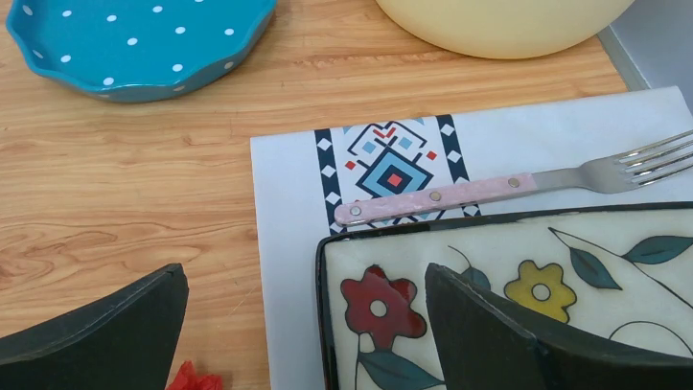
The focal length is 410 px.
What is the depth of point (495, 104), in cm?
27.6
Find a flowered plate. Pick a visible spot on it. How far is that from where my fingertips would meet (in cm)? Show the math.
Where the fingertips would meet: pixel (289, 277), depth ≈ 14.9 cm
Flowered plate: pixel (131, 52), depth ≈ 29.5 cm
Ahead = object depth - fingertip depth = 29.5 - 14.9 = 14.6 cm
Right of the fingertips ≈ -12.0 cm
Down from the fingertips ≈ -14.5 cm
Distance = √(ahead² + right² + down²) = √(14.6² + (-12.0)² + (-14.5)²) = 23.8 cm
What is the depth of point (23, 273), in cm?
23.0
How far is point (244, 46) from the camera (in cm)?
27.5
